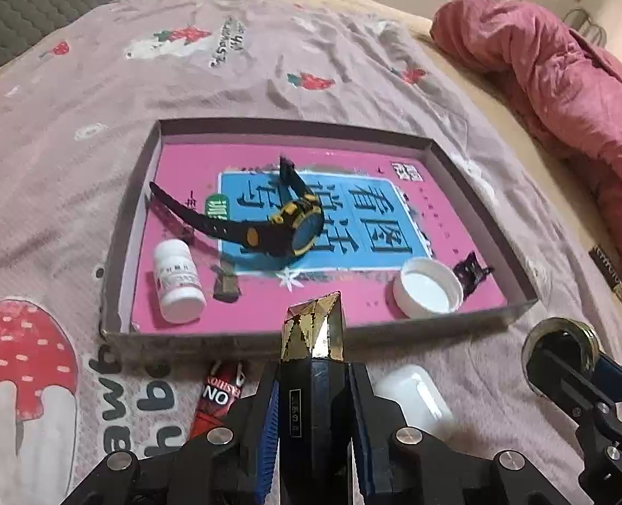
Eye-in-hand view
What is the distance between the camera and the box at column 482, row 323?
22.4 centimetres.
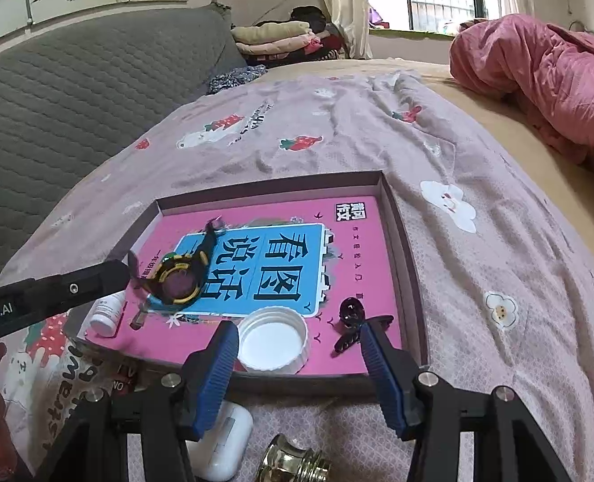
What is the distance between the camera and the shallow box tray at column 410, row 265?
18.4 centimetres.
